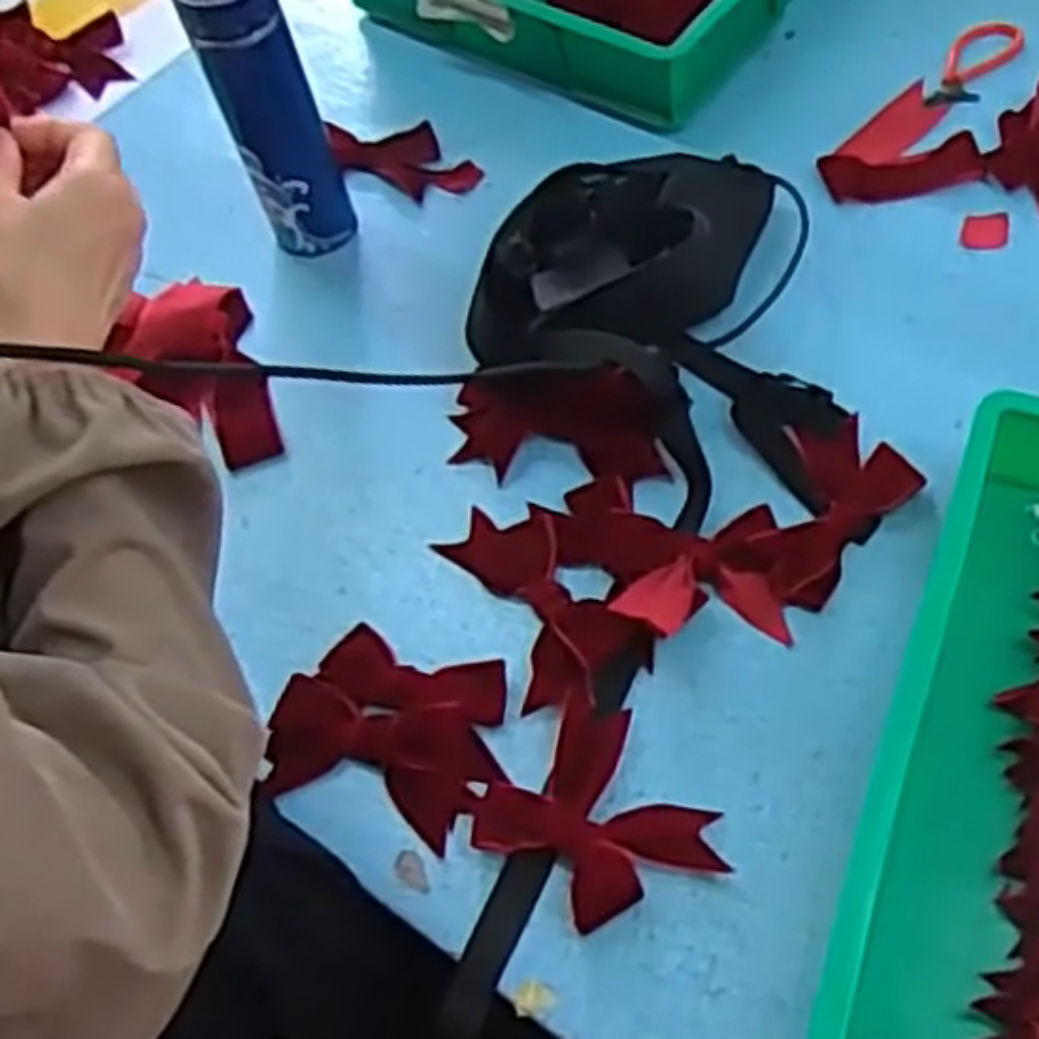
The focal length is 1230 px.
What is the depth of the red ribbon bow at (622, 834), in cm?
68.7
